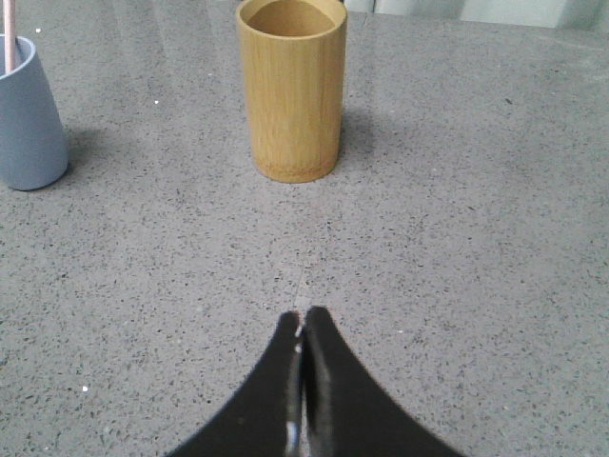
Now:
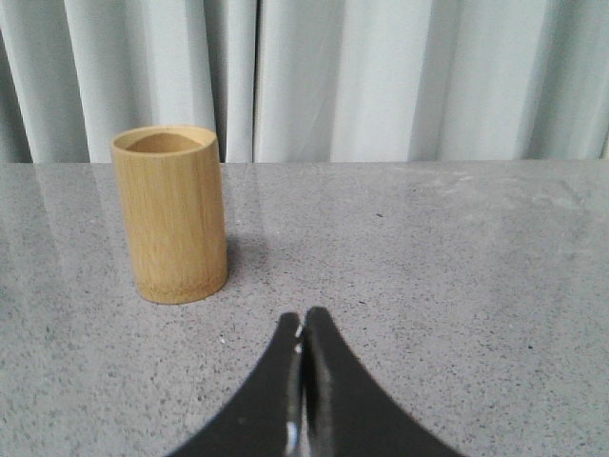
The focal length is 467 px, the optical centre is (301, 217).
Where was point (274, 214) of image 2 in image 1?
[390, 87]
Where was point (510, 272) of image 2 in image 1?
out of view
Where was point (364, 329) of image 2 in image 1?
[469, 239]
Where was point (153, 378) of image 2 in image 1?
[268, 256]
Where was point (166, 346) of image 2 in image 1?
[279, 225]
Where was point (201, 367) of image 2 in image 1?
[309, 253]
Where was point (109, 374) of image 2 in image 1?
[231, 245]
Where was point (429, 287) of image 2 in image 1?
[548, 200]
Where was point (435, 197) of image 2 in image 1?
[579, 83]
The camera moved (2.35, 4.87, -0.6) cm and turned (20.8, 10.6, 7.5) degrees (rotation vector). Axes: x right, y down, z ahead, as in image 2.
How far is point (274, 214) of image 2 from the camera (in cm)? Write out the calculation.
Same point in image 1: (390, 87)
Lens distortion: small
With the camera's turn undone = (390, 87) rotated by (-20.8, -10.6, -7.5) degrees = (294, 256)
Parallax in y = 256 − 214 = 42 px
Pixels from centre = 256 − 217 = 39 px
Depth = (focal length × move down − pixels from centre × move ahead) ÷ parallax = (467 × 4.87 − 39 × (-0.6)) ÷ 42 = (2274.29 − (-23.4)) ÷ 42 = 2297.69 ÷ 42 = 54.7 cm
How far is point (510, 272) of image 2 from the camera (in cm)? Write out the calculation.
Same point in image 1: out of view, so can't triangulate
Depth by eye ≈ 43.2 cm
